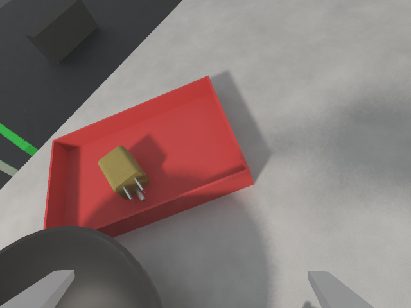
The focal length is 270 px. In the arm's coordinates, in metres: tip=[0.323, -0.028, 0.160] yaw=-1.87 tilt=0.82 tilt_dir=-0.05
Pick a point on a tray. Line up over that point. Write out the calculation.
Tray: pixel (163, 148)
Spot straight below the gripper: (231, 294)
Error right in the image: about -0.066 m
Error up in the image: about 0.139 m
Image right, in the arm's axes = (cos(yaw), sin(yaw)) = (cos(-1.87), sin(-1.87)) = (-0.295, -0.956)
Image up, in the arm's axes = (-sin(yaw), cos(yaw)) = (0.956, -0.295)
Move = error right * image right + error up * image up = -0.066 * (-0.295, -0.956) + 0.139 * (0.956, -0.295) = (0.152, 0.022) m
New position = tip + move = (0.323, -0.028) + (0.152, 0.022) = (0.475, -0.006) m
Distance to move = sqrt(0.152^2 + 0.022^2) = 0.154 m
Already lined up (within 0.02 m)? 0.154 >= 0.02, so no
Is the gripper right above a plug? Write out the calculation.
Plug: pixel (124, 173)
Spot straight below the gripper: (231, 294)
Error right in the image: about -0.089 m
Error up in the image: about 0.097 m
Image right, in the arm's axes = (cos(yaw), sin(yaw)) = (cos(-1.87), sin(-1.87)) = (-0.295, -0.956)
Image up, in the arm's axes = (-sin(yaw), cos(yaw)) = (0.956, -0.295)
Move = error right * image right + error up * image up = -0.089 * (-0.295, -0.956) + 0.097 * (0.956, -0.295) = (0.119, 0.056) m
New position = tip + move = (0.323, -0.028) + (0.119, 0.056) = (0.442, 0.028) m
Distance to move = sqrt(0.119^2 + 0.056^2) = 0.132 m
Lined up (within 0.02 m)? 0.132 >= 0.02, so no
